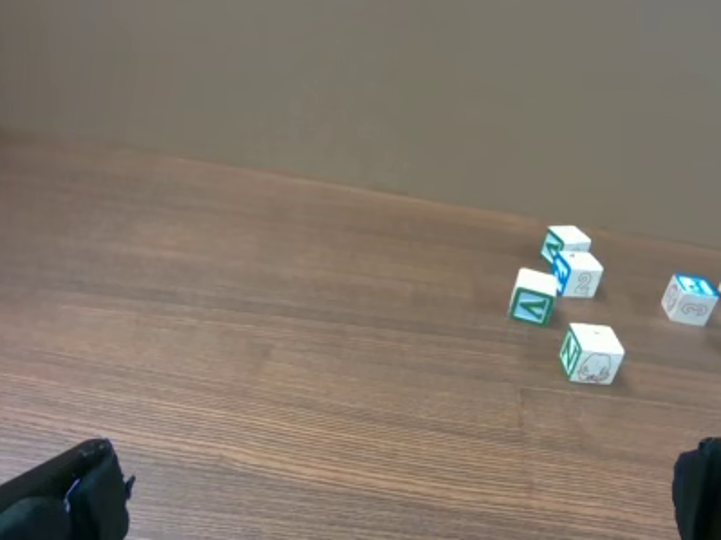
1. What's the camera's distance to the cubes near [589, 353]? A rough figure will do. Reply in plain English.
Along the camera's viewing axis, the cubes near [589, 353] is 15 in out.
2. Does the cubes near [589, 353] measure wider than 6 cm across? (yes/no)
no
